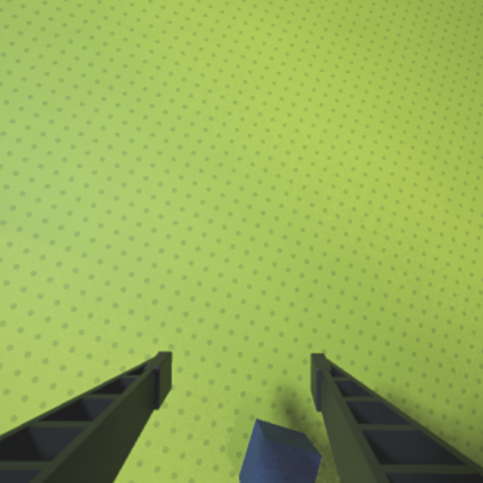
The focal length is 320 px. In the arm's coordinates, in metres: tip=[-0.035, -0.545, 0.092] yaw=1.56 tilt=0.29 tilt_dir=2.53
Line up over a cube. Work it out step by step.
Cube: pixel (278, 456)
Going straight down, the gripper lands at: (227, 345)
Gap right in the picture ≈ 0.032 m
Gap up in the picture ≈ -0.061 m
Picture right, in the arm's axes = (cos(yaw), sin(yaw)) = (cos(1.56), sin(1.56)) = (0.011, 1.000)
Picture up, in the arm's axes = (-sin(yaw), cos(yaw)) = (-1.000, 0.011)
Move = gap right × picture right + gap up × picture up = 0.032 × (0.011, 1.000) + (-0.061) × (-1.000, 0.011) = (0.061, 0.031) m
New position = tip + move = (-0.035, -0.545) + (0.061, 0.031) = (0.026, -0.514) m
Distance to move = √(0.061² + 0.031²) = 0.068 m
Lined up before the move (within 0.02 m)? 0.068 ≥ 0.02, so no
